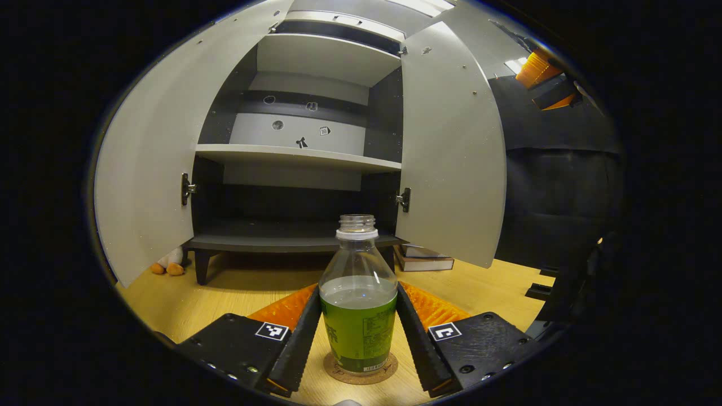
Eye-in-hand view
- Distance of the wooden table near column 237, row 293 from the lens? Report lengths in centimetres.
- roughly 28.4 centimeters
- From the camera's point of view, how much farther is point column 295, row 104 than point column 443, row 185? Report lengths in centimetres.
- roughly 19.5 centimeters
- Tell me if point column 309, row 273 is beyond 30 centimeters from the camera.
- yes
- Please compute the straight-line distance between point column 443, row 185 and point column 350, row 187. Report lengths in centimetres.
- roughly 38.1 centimeters
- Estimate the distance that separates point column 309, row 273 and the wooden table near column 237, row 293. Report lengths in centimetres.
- roughly 21.3 centimeters
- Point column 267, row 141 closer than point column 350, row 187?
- yes
